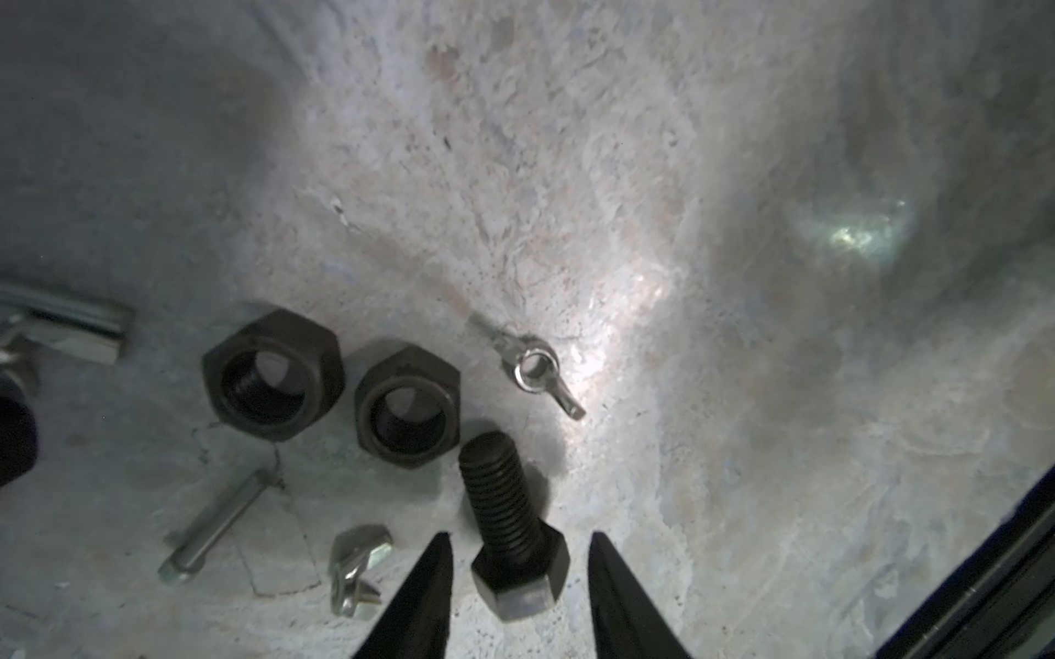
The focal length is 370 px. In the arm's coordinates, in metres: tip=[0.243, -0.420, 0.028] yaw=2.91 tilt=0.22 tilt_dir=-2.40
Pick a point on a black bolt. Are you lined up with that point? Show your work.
Black bolt: pixel (511, 531)
Going straight down, the gripper lands at: (522, 535)
Gap right in the image ≈ -0.002 m
Gap up in the image ≈ 0.001 m
Image right, in the arm's axes = (cos(yaw), sin(yaw)) = (cos(2.91), sin(2.91)) = (-0.973, 0.230)
Image up, in the arm's axes = (-sin(yaw), cos(yaw)) = (-0.230, -0.973)
Move = gap right * image right + gap up * image up = -0.002 * (-0.973, 0.230) + 0.001 * (-0.230, -0.973) = (0.002, -0.001) m
Goal = tip + move = (0.243, -0.420) + (0.002, -0.001) = (0.245, -0.421) m
Distance to move = sqrt(0.002^2 + (-0.001)^2) = 0.002 m
Lined up (within 0.02 m)? 0.002 < 0.02, so yes
